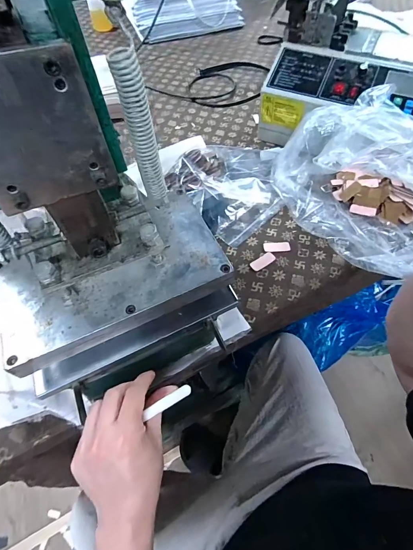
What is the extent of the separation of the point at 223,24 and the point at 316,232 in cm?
94.7

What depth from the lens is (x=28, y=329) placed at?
15.16 inches

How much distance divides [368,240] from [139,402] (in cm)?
47.4

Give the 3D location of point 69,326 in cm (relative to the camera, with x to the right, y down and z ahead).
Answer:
(-15.9, 5.8, 38.4)

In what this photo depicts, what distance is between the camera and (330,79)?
610 millimetres

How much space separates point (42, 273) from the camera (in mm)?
351

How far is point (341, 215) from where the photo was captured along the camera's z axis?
1.914 ft

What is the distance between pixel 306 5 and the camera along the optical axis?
593 millimetres

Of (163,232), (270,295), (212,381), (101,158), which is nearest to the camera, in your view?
(101,158)

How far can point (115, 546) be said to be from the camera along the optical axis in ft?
1.076

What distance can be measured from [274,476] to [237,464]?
0.075 m

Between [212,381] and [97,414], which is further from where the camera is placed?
[212,381]

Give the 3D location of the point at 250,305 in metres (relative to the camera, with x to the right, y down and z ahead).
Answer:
(0.077, 0.050, 0.528)

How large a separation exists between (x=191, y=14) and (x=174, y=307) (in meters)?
1.100

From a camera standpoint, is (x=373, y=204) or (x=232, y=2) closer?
(x=373, y=204)

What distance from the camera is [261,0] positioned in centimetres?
113.8

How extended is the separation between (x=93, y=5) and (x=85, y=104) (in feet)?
3.750

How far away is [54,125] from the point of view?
0.783 feet

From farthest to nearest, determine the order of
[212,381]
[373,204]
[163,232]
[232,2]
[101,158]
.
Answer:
1. [232,2]
2. [212,381]
3. [373,204]
4. [163,232]
5. [101,158]

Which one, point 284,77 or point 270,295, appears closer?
point 270,295

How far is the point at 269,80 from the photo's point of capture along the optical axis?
64.4cm

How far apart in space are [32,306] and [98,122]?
9.97 inches

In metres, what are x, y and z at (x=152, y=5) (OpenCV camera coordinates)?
(-0.175, -0.881, 0.955)
